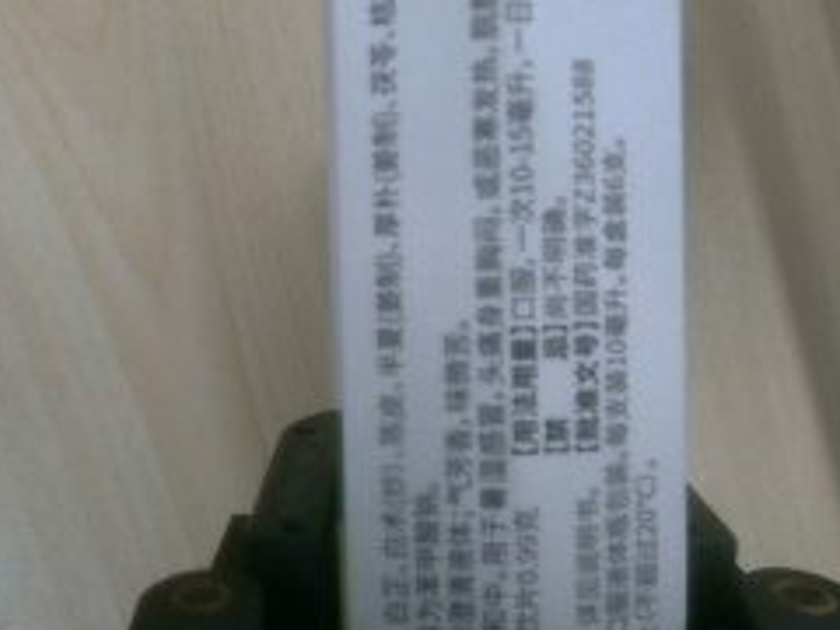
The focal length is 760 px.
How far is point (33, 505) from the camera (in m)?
0.149
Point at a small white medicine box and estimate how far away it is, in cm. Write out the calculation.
Location: (509, 348)
Opposite edges: (343, 422), (682, 417)
Size in pixels = sqrt((682 - 343)^2 + (422 - 417)^2) = 339 px
Real size ≈ 3.0 cm
Distance = focal length * real size / size in pixels = 760 * 3.0 / 339 = 6.7 cm
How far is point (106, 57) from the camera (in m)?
0.144
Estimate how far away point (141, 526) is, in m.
0.150
